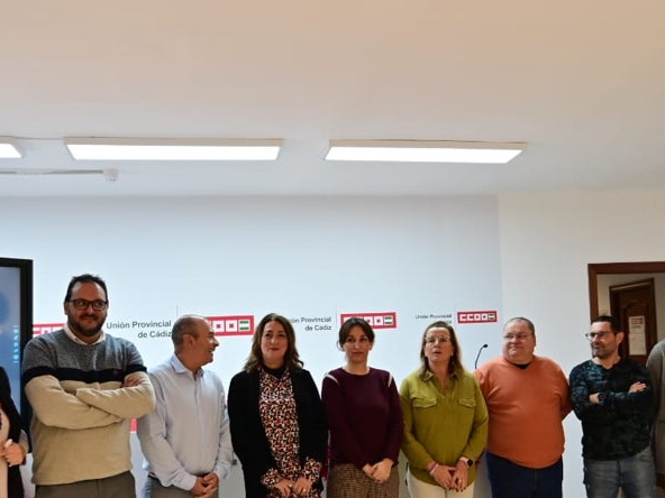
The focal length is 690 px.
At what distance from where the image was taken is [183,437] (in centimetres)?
293

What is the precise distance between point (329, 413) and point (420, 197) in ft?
9.39

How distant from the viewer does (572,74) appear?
3.33 meters

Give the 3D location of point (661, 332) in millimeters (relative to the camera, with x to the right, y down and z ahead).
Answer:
(3350, 876, 7124)

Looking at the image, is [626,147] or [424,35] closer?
[424,35]

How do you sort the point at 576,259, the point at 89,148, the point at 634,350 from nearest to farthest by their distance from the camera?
the point at 89,148, the point at 576,259, the point at 634,350

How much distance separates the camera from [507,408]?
3530 millimetres

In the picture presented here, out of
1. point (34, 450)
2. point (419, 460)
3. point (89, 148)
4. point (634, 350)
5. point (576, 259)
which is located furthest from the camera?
point (634, 350)

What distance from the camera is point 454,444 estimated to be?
331cm

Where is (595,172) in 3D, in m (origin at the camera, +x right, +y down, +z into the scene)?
(1.89, -0.53, 5.15)

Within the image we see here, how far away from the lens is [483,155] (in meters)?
4.52

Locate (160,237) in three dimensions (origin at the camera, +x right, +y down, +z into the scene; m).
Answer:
(-1.32, -0.08, 5.28)

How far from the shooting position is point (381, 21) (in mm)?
2745

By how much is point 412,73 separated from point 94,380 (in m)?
1.93

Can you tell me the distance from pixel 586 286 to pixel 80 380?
4.36 meters

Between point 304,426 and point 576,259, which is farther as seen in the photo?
point 576,259

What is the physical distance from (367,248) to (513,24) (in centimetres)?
290

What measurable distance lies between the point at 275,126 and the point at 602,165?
245cm

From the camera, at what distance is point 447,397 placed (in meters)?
3.33

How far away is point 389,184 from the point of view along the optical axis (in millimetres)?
5258

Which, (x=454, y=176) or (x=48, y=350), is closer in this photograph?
(x=48, y=350)

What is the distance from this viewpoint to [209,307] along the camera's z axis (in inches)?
207

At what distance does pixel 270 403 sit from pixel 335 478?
1.69 ft
